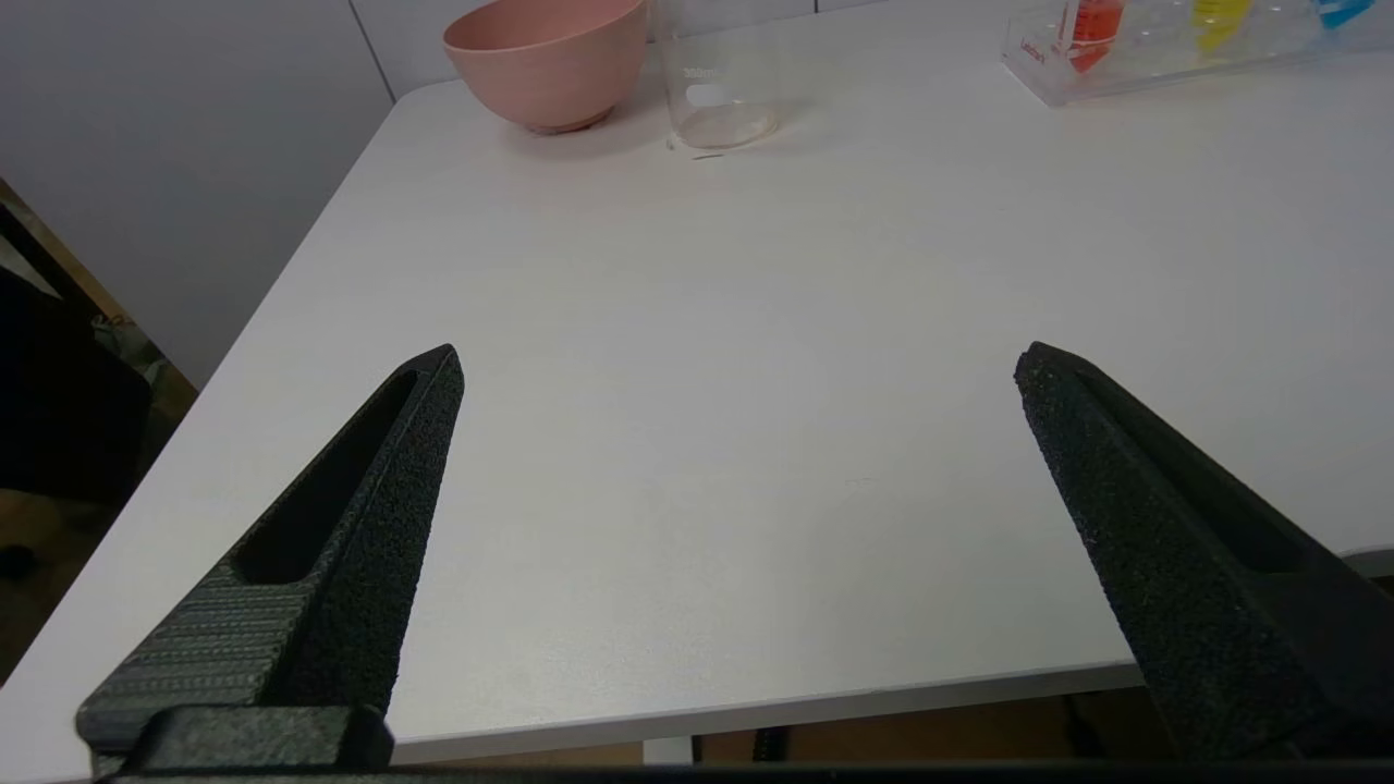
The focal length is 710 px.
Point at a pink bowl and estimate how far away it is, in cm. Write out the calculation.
Position in the image: (545, 52)
Opposite edges: (455, 66), (640, 66)
Size in the image = 640 - 455 = 185 px
True size ≈ 12.6 cm
Depth = focal length · true size / size in the image = 710 · 12.6 / 185 = 48.4 cm
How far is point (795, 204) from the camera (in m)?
0.397
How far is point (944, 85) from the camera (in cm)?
46.1
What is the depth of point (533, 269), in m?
0.394
